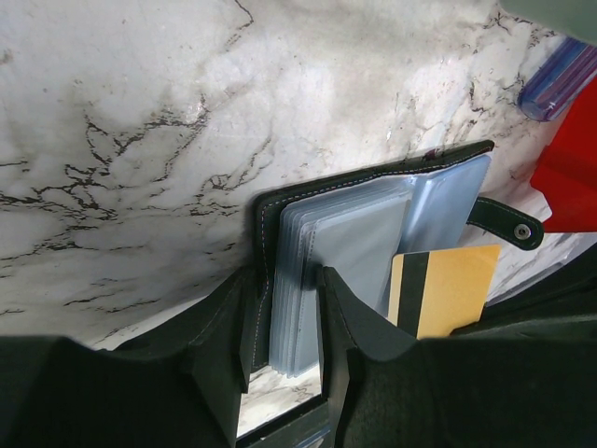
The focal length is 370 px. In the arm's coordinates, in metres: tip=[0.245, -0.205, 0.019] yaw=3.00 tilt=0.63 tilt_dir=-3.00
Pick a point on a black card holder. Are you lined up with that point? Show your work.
Black card holder: at (494, 217)
Where the gripper would land, going straight down: (285, 274)
Gap right in the picture ≈ 0.150 m
Gap up in the picture ≈ -0.032 m (measured in the arm's xy plane; from this camera angle, the point appears above the landing spot)
Picture right, in the arm's axes = (cos(yaw), sin(yaw)) = (cos(3.00), sin(3.00)) = (-0.990, 0.141)
Picture up, in the arm's axes = (-sin(yaw), cos(yaw)) = (-0.141, -0.990)
Move = gap right * picture right + gap up * picture up = 0.150 * (-0.990, 0.141) + (-0.032) * (-0.141, -0.990) = (-0.144, 0.053) m
New position = tip + move = (0.245, -0.205) + (-0.144, 0.053) = (0.101, -0.152) m
Distance to move = sqrt((-0.144)^2 + 0.053^2) = 0.153 m
Lined up (within 0.02 m)? 0.153 >= 0.02, so no
